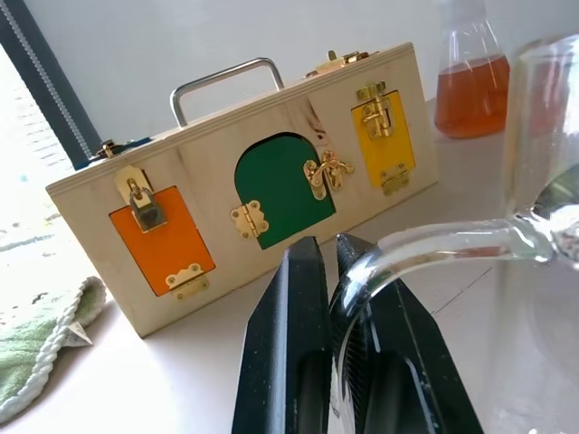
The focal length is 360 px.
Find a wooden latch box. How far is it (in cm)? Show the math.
Position in the image: (263, 218)
Endpoints: (86, 252), (418, 77)
Apparent size = √((418 - 86)² + (252 - 77)²) = 375 px
Actual size ≈ 29.8 cm
Distance from the camera = focal length · actual size / apparent size = 360 · 29.8 / 375 = 28.6 cm
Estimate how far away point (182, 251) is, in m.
0.265
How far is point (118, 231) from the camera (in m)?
0.245
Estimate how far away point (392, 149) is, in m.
0.317
